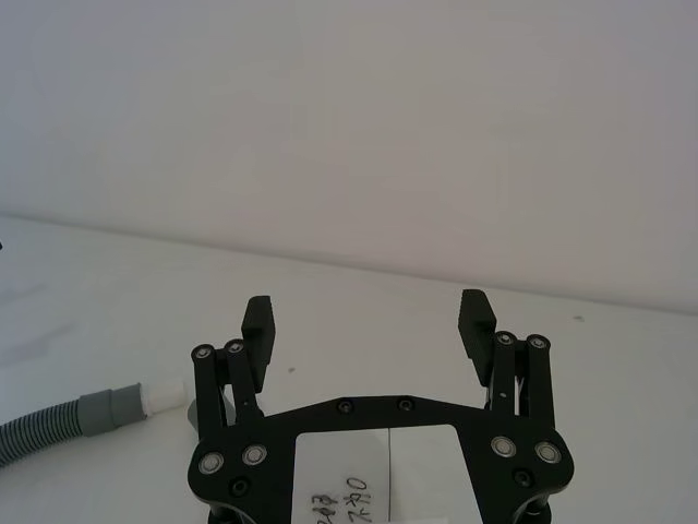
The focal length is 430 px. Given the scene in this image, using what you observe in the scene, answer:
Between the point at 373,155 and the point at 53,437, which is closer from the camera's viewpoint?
the point at 53,437

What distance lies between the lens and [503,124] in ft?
1.162

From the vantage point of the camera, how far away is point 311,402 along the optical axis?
303 mm

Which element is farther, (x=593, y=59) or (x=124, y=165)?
(x=124, y=165)

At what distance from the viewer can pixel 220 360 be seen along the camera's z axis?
0.143 metres

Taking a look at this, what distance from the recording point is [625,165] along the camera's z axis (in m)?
0.351

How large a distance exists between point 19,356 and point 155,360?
0.338 ft

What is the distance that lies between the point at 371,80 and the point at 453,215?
14.3 cm

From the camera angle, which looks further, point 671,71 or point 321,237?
point 321,237

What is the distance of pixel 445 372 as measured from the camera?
0.334 m

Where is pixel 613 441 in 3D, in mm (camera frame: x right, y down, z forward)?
(178, 122, 288)

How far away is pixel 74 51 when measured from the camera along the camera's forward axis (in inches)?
15.29

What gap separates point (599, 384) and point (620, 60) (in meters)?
0.245

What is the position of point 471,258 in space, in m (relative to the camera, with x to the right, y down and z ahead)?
(0.119, -0.004, 0.423)

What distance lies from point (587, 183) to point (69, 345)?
0.446 m

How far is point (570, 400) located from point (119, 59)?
477mm

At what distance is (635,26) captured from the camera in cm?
30.1

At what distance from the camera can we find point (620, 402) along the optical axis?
31.7 centimetres

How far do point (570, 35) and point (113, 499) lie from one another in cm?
42.7

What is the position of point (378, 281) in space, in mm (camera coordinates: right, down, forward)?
(28, 19, 432)

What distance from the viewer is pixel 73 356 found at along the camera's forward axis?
12.83 inches
